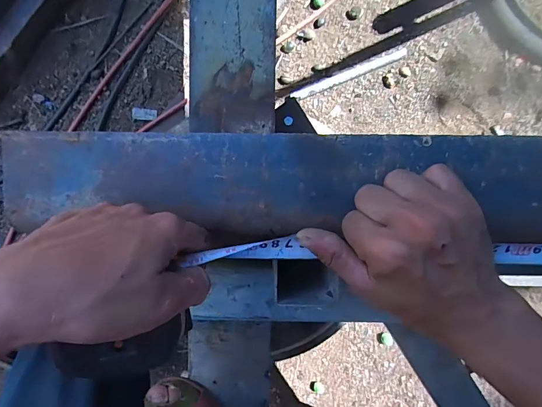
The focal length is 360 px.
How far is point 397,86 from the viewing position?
908mm

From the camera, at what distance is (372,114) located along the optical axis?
90.9 centimetres

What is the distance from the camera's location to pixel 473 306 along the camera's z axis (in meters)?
0.23

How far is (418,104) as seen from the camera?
91.5cm

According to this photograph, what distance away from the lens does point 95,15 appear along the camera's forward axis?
877 millimetres

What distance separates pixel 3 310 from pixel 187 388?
0.32 m

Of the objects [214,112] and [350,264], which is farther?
[214,112]

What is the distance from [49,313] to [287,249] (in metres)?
0.15

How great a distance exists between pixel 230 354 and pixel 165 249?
27.3cm

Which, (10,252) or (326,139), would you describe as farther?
(326,139)

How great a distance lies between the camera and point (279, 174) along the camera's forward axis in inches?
10.46

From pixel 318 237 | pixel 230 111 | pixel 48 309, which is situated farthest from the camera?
pixel 230 111

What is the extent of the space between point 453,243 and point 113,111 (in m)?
0.88

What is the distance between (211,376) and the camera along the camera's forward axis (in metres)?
0.43

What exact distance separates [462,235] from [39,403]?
17.48 inches

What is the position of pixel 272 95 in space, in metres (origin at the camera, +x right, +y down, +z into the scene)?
(0.001, -0.125, 0.414)

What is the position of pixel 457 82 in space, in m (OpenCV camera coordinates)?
(0.467, -0.305, 0.920)

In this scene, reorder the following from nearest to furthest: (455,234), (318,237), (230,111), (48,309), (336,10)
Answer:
(48,309) < (455,234) < (318,237) < (230,111) < (336,10)

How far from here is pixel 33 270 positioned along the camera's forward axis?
0.526 feet

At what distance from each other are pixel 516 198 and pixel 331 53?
28.71 inches

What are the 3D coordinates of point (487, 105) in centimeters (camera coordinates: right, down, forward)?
(54.5, -24.7, 92.6)

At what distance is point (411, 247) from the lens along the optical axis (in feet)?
0.70

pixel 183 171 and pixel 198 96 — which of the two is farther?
pixel 198 96
